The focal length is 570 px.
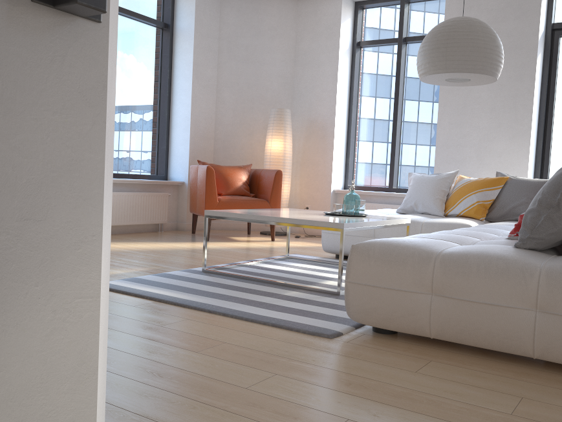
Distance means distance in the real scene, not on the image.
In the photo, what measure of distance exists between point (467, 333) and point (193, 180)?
14.9 ft

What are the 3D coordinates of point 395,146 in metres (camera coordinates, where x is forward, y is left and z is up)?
(7.07, -1.41, 0.79)

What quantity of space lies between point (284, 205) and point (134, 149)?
75.5 inches

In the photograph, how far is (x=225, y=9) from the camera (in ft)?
23.8

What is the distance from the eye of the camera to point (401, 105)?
281 inches

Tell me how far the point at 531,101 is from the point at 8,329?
6005 millimetres

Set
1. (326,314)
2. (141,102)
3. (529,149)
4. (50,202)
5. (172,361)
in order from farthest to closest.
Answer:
(141,102), (529,149), (326,314), (172,361), (50,202)

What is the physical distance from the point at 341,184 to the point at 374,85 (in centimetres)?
133

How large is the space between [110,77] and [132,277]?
112 inches

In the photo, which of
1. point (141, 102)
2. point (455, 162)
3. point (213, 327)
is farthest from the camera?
point (141, 102)

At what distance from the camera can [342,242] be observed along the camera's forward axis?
11.2 ft

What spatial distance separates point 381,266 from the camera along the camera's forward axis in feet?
8.27

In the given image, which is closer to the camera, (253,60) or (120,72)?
(120,72)

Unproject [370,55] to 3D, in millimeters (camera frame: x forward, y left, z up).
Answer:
(7370, -1147, 1988)

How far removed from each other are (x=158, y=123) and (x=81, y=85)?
21.1 feet

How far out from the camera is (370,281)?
2544mm

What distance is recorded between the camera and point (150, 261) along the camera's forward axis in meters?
4.47

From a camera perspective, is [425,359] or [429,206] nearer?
[425,359]

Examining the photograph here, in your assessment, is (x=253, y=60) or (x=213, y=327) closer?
(x=213, y=327)

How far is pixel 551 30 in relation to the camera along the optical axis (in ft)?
19.9

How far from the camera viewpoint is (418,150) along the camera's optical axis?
23.1 ft

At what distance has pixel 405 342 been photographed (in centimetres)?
251

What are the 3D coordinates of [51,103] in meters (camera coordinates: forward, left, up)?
(0.85, 0.34, 0.16)
